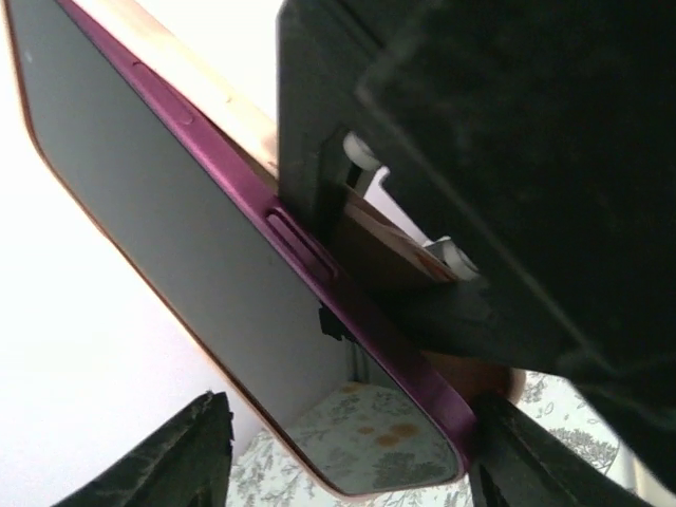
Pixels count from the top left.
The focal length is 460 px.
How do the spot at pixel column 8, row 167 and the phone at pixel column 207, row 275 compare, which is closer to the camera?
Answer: The phone at pixel column 207, row 275
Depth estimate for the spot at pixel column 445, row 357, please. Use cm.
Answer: Approximately 8.8 centimetres
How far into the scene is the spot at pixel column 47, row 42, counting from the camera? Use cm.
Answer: Approximately 10.7 centimetres
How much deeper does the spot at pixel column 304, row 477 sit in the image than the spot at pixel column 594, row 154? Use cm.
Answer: Approximately 40.9 centimetres
